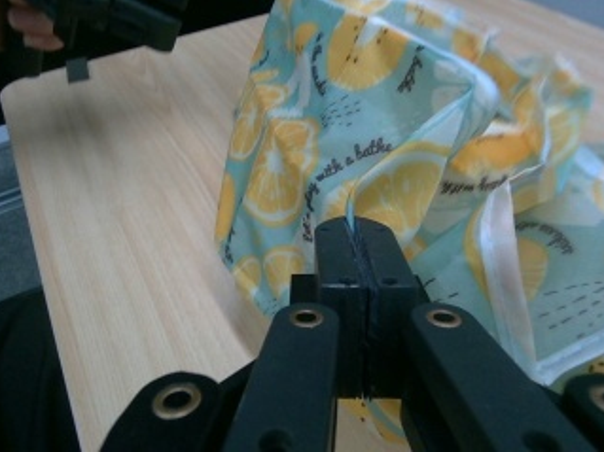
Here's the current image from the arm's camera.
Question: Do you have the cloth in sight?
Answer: Yes

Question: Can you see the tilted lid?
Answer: No

